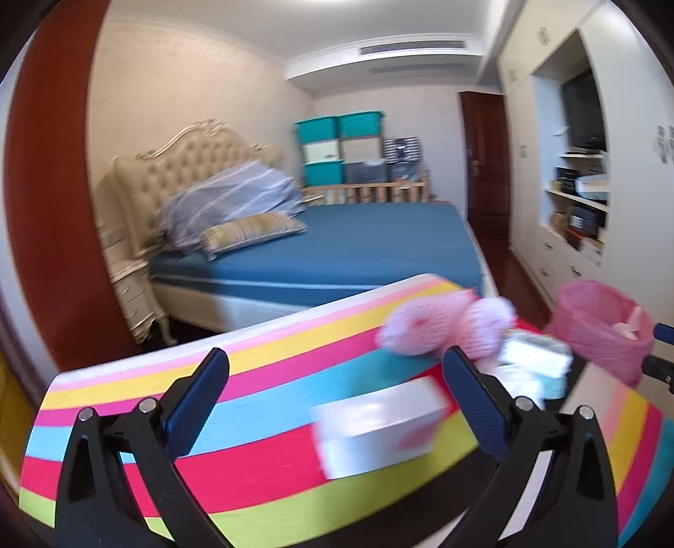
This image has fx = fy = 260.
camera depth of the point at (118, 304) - 504mm
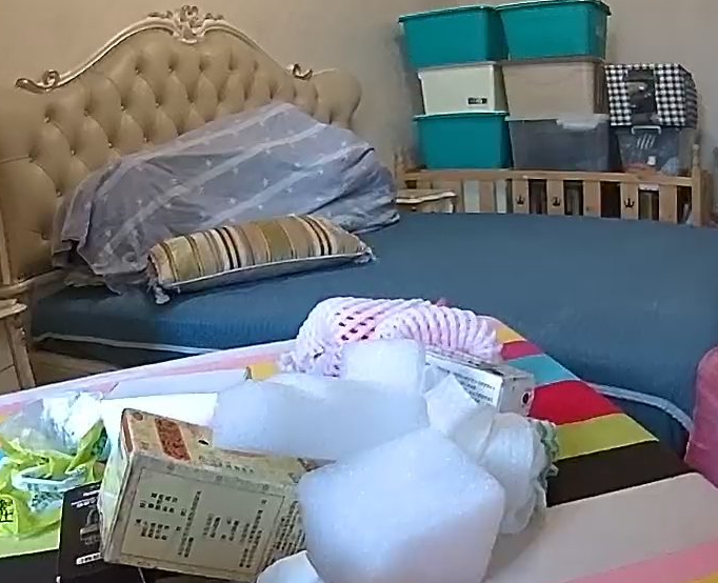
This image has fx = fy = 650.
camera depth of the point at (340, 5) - 3420mm
